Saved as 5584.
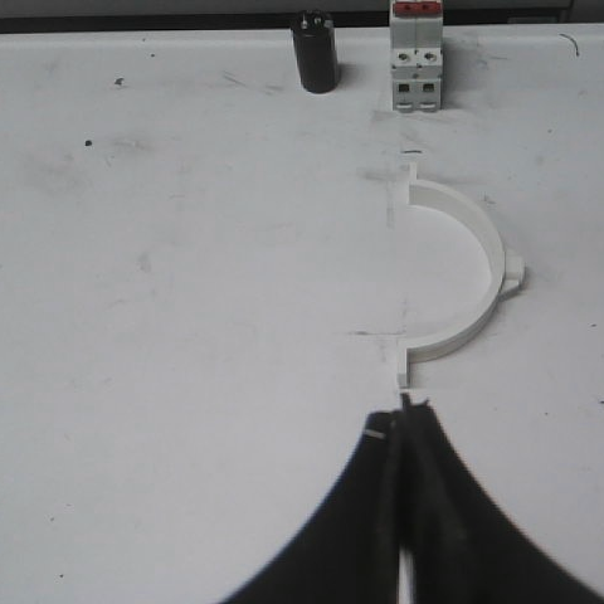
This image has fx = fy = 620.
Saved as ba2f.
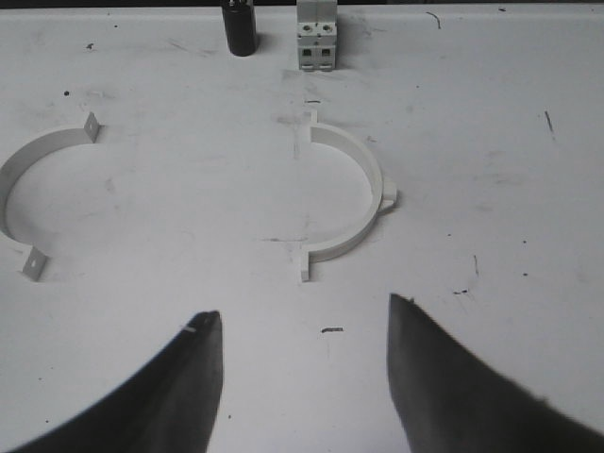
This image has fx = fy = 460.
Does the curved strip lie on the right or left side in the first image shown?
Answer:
Right.
